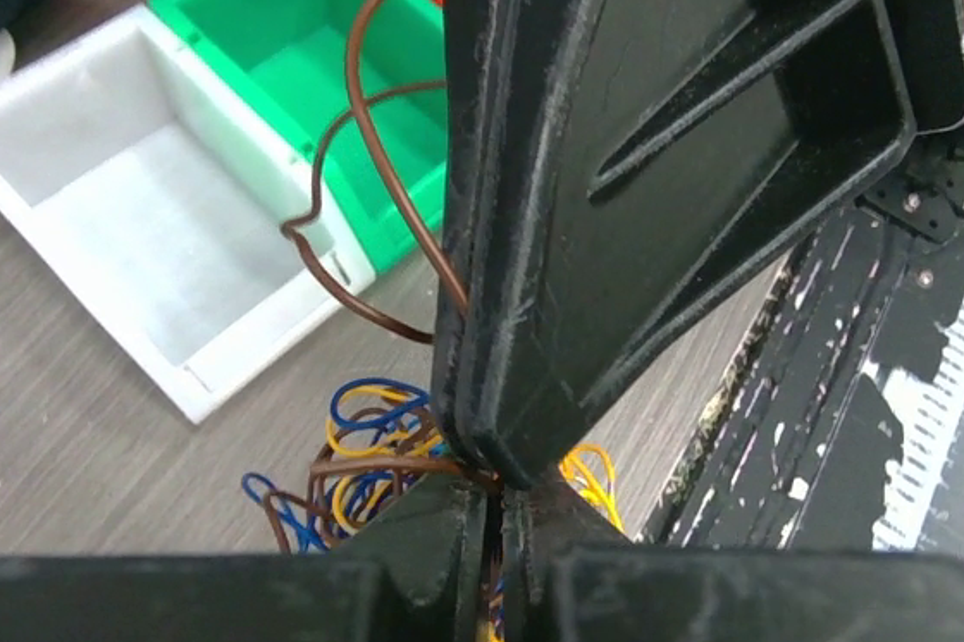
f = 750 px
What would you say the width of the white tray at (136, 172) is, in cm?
12.0 centimetres.

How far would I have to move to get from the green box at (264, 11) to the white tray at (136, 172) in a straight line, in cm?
12.2 centimetres.

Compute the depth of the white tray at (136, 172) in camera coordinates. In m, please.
0.431 metres.

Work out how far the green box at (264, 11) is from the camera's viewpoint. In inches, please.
17.3 inches.

